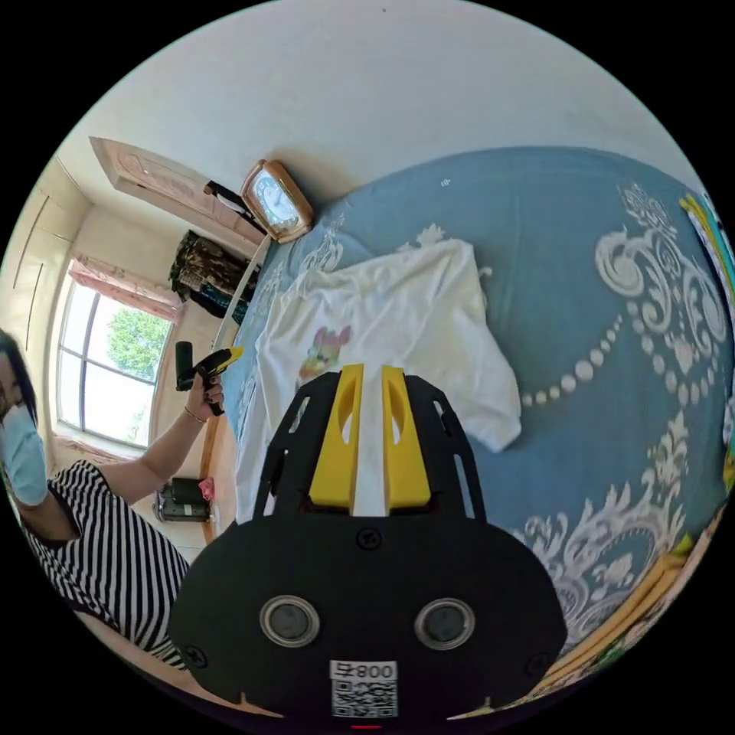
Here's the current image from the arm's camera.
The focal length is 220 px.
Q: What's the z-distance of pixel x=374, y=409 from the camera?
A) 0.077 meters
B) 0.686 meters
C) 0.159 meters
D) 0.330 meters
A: D)
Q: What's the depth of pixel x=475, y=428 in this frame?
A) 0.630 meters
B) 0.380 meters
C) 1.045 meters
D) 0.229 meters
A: D)
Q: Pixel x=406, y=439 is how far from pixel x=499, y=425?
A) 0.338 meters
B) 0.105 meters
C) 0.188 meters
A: C)
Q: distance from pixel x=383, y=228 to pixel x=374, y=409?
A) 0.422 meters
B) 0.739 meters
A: A)
